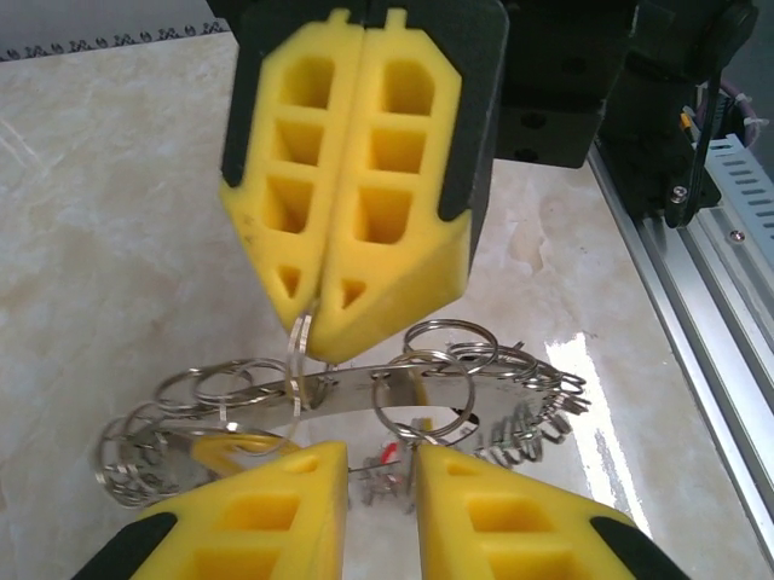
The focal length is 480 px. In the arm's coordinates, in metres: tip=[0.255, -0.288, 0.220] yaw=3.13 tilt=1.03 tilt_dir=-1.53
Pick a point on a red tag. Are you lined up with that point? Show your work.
Red tag: pixel (391, 453)
Where the gripper would land, going straight down: (412, 551)
Gap right in the picture ≈ -0.013 m
Gap up in the picture ≈ 0.053 m
Picture right, in the arm's axes = (cos(yaw), sin(yaw)) = (cos(3.13), sin(3.13)) = (-1.000, 0.012)
Picture up, in the arm's axes = (-sin(yaw), cos(yaw)) = (-0.012, -1.000)
Move = gap right × picture right + gap up × picture up = -0.013 × (-1.000, 0.012) + 0.053 × (-0.012, -1.000) = (0.012, -0.053) m
Target = tip + move = (0.255, -0.288) + (0.012, -0.053) = (0.267, -0.341) m
Length of the move = √(0.012² + (-0.053)²) = 0.054 m
Lined up (within 0.02 m)? 0.054 ≥ 0.02, so no
